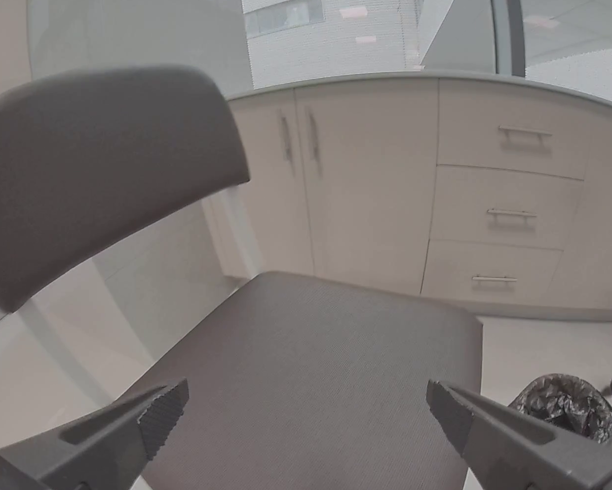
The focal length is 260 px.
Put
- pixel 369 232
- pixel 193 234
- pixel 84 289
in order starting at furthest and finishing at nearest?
pixel 193 234
pixel 369 232
pixel 84 289

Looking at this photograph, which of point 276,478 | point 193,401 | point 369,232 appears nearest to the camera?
point 276,478

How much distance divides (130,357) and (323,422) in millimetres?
725

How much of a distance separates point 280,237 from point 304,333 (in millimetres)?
605

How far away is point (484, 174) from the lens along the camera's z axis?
591 mm

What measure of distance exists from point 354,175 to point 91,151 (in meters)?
0.63

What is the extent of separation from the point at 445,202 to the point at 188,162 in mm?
650

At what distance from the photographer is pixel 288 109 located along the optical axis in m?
0.67

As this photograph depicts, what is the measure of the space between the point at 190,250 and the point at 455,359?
871 millimetres

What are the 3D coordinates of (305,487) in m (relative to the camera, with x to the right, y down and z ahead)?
(0.000, 0.191, 0.152)

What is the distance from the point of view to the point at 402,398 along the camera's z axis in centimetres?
21.5

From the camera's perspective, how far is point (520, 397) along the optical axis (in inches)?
13.41

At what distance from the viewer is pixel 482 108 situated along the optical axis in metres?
0.52

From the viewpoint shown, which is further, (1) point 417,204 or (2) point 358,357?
(1) point 417,204

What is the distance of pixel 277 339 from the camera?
0.31 m

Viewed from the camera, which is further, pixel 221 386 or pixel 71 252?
pixel 221 386

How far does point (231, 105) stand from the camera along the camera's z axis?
706 millimetres

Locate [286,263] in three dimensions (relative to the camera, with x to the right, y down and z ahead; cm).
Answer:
(-7.4, 6.7, 94.7)

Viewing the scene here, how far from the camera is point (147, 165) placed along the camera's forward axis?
0.864 feet

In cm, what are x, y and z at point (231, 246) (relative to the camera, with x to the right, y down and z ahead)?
(-29.3, 0.5, 98.9)

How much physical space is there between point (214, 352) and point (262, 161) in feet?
2.04

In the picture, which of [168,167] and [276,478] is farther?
[168,167]

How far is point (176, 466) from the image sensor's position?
0.17 m
